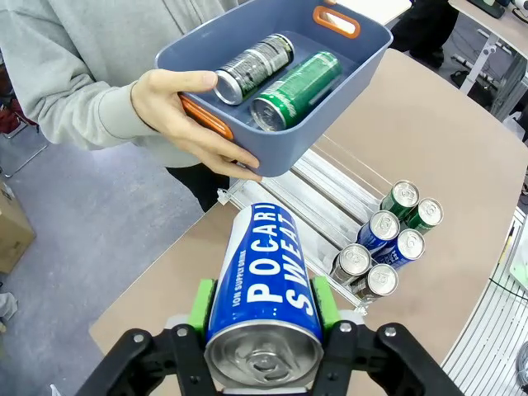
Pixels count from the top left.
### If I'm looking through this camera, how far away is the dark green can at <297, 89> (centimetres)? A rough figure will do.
32cm

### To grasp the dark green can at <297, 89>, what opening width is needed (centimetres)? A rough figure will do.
5cm

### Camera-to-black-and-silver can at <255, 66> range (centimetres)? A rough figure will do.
34cm

